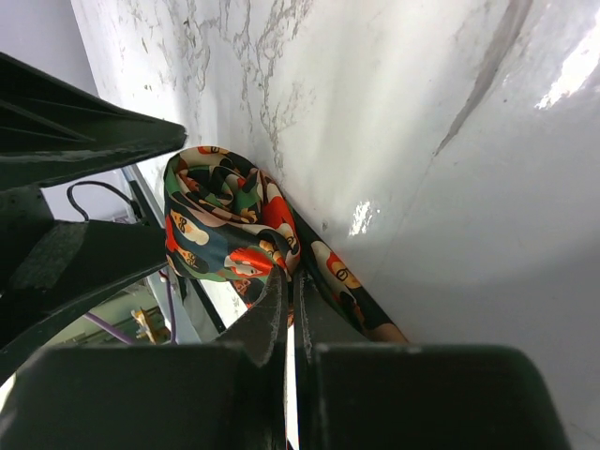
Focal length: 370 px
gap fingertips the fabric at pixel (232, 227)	3.2 centimetres
